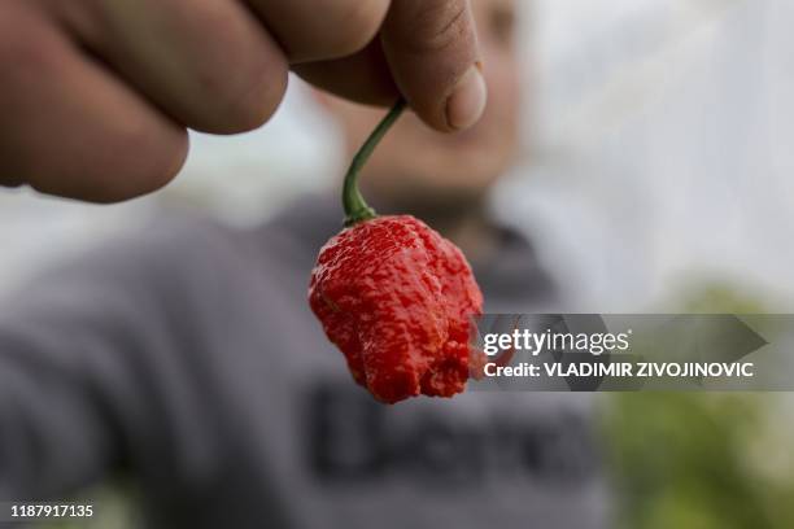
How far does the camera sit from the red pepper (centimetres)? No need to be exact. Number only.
29
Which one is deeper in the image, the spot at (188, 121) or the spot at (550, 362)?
spot at (550, 362)
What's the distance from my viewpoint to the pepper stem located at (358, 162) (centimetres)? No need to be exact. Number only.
28
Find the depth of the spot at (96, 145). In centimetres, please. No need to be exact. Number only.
26
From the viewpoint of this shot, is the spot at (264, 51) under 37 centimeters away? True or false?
true
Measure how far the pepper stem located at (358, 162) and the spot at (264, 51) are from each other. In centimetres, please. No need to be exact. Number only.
4
